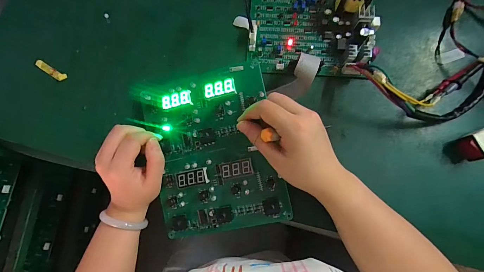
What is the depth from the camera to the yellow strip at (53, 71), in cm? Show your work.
Edges: (35, 62), (65, 79)
True size across the line of sight ≈ 5.2 cm
Apparent size = √((65 - 35)² + (79 - 62)²) = 34 px
Focal length ≈ 260 px
Depth = focal length · true size / apparent size = 260 · 5.2 / 34 = 39.8 cm
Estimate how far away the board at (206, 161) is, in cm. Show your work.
Edges: (199, 75), (233, 229)
True size across the line of sight ≈ 20.0 cm
Apparent size = √((233 - 199)² + (229 - 75)²) = 158 px
Depth = focal length · true size / apparent size = 260 · 20.0 / 158 = 32.9 cm
